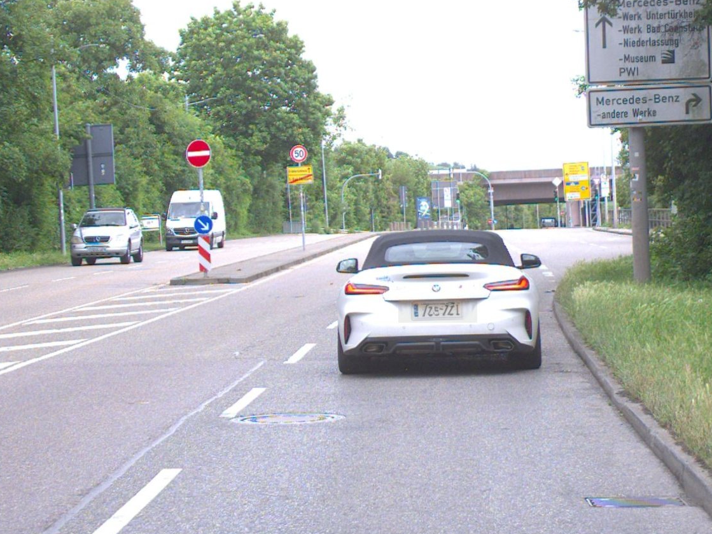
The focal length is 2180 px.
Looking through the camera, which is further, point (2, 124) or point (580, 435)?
point (2, 124)

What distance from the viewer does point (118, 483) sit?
41.1ft

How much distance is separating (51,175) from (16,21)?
5561 mm

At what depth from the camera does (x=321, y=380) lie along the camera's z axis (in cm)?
1998

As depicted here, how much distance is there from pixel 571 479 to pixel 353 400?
19.0 feet

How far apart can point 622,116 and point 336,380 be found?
45.1 feet

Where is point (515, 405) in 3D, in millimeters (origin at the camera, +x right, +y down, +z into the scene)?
(1243, 1075, 17027)

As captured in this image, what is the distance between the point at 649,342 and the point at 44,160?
51131mm

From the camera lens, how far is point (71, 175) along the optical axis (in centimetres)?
7247

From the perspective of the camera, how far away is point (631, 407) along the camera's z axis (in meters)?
16.4

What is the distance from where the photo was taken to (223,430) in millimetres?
15443

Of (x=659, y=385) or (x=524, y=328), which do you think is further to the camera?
(x=524, y=328)

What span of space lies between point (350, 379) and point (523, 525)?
31.0 feet

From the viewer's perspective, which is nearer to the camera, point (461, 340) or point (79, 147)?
point (461, 340)

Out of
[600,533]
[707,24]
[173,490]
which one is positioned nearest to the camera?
[600,533]

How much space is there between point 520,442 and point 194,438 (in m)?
2.26

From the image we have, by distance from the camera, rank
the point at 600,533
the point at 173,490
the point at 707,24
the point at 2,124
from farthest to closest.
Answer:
the point at 2,124
the point at 707,24
the point at 173,490
the point at 600,533

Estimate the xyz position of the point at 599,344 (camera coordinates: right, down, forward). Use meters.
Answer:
(2.46, 0.77, 22.00)

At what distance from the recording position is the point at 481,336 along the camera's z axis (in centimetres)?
1869

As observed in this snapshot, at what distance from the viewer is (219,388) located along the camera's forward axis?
19.3 metres

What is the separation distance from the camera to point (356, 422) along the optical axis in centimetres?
1593

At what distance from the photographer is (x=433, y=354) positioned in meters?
18.7

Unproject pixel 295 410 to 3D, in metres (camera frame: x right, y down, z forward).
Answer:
(-0.47, 1.11, 16.99)
